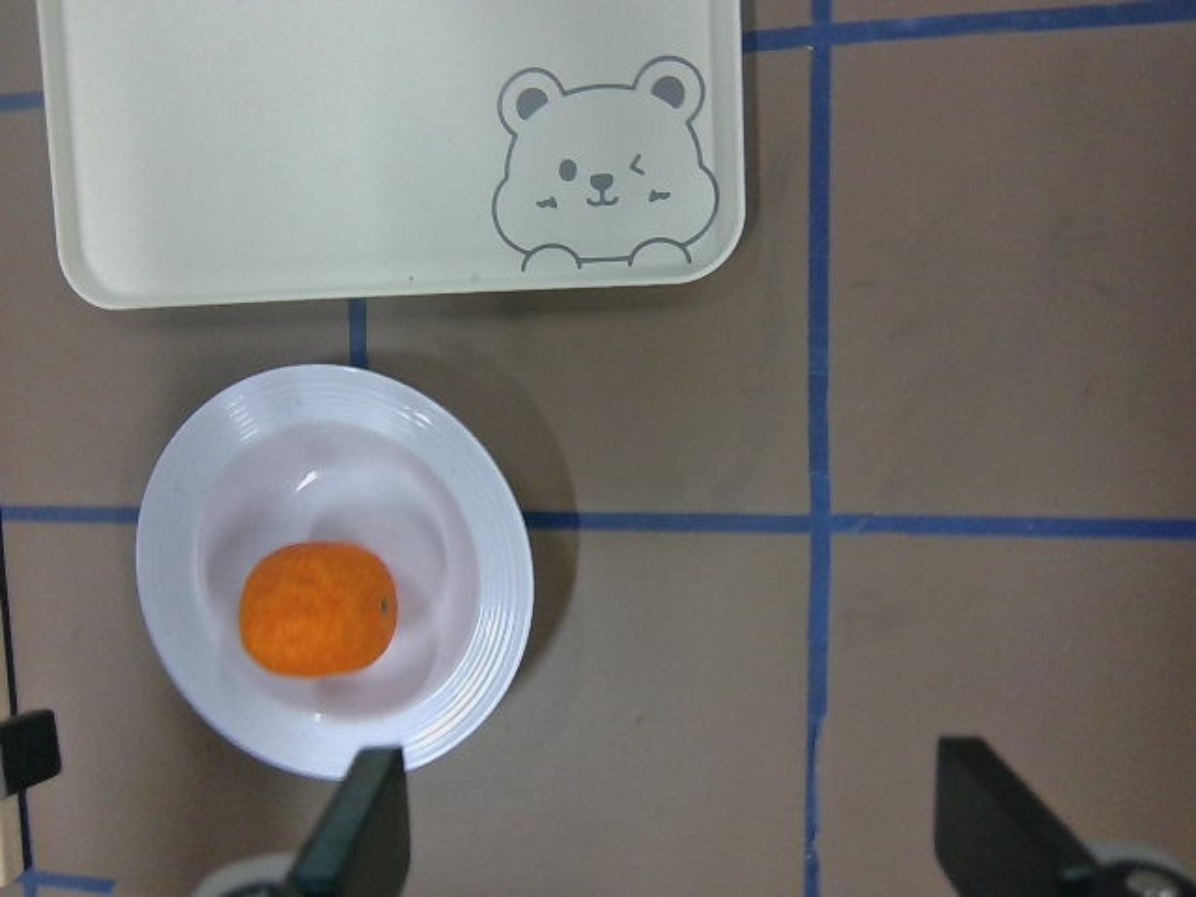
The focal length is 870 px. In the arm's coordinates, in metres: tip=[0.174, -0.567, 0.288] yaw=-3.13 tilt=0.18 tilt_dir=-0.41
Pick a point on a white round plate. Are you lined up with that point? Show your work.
White round plate: pixel (309, 453)
Where the gripper would land: (725, 544)
Error right in the image ≈ -0.219 m
Error up in the image ≈ 0.052 m
Image right, in the arm's axes = (cos(yaw), sin(yaw)) = (cos(-3.13), sin(-3.13)) = (-1.000, -0.012)
Image up, in the arm's axes = (-sin(yaw), cos(yaw)) = (0.012, -1.000)
Move = error right * image right + error up * image up = -0.219 * (-1.000, -0.012) + 0.052 * (0.012, -1.000) = (0.220, -0.049) m
Goal = tip + move = (0.174, -0.567) + (0.220, -0.049) = (0.394, -0.616) m
Length of the move = sqrt(0.220^2 + (-0.049)^2) = 0.225 m
Lined up (within 0.02 m)? 0.225 >= 0.02, so no
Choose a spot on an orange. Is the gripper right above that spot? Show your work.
Orange: pixel (318, 598)
Where the gripper would land: (725, 544)
Error right in the image ≈ -0.192 m
Error up in the image ≈ -0.018 m
Image right, in the arm's axes = (cos(yaw), sin(yaw)) = (cos(-3.13), sin(-3.13)) = (-1.000, -0.012)
Image up, in the arm's axes = (-sin(yaw), cos(yaw)) = (0.012, -1.000)
Move = error right * image right + error up * image up = -0.192 * (-1.000, -0.012) + (-0.018) * (0.012, -1.000) = (0.192, 0.020) m
Goal = tip + move = (0.174, -0.567) + (0.192, 0.020) = (0.366, -0.547) m
Length of the move = sqrt(0.192^2 + 0.020^2) = 0.193 m
Lined up (within 0.02 m)? 0.193 >= 0.02, so no
